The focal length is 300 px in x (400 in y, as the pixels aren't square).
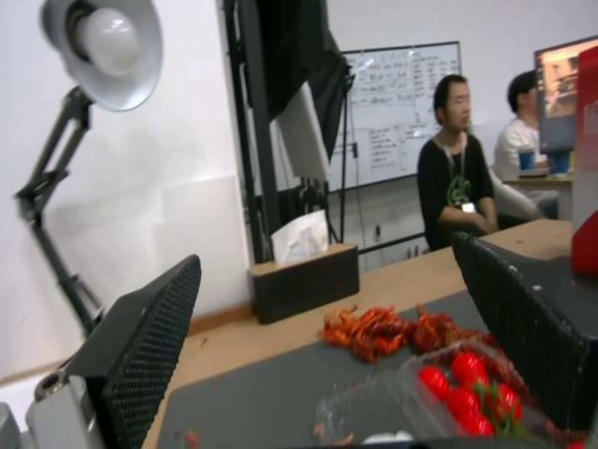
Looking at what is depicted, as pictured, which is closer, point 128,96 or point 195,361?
point 128,96

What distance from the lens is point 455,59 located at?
2.818 m

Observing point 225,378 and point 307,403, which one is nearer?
point 307,403

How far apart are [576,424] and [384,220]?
299.8 cm

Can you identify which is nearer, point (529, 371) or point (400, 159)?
point (529, 371)

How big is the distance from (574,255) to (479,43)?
10.179ft

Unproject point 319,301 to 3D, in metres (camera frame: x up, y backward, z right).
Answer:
(-0.115, -0.638, 0.045)

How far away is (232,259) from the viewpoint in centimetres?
64.9

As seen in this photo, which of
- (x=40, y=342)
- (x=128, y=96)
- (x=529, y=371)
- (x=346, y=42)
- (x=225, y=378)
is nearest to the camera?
(x=529, y=371)

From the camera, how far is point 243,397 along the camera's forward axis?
0.413 meters

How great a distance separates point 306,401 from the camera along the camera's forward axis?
0.381 metres

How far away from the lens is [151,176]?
629mm

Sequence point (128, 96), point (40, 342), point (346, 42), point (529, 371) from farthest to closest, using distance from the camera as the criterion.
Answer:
point (346, 42) > point (40, 342) > point (128, 96) > point (529, 371)

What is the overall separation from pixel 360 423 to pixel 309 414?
0.068 metres

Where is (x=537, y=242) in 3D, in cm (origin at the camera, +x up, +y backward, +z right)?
(-2.6, -73.7, 58.9)

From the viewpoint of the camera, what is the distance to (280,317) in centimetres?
60.9

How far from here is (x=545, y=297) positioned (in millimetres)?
76

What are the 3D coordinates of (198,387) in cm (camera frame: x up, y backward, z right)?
(-17.9, -45.3, -15.1)

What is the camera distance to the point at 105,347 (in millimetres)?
77

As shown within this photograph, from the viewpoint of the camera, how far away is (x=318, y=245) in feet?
2.204

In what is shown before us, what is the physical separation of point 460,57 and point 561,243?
8.652 ft

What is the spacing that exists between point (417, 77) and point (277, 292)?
2.654 meters

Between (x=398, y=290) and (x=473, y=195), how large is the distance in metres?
1.615
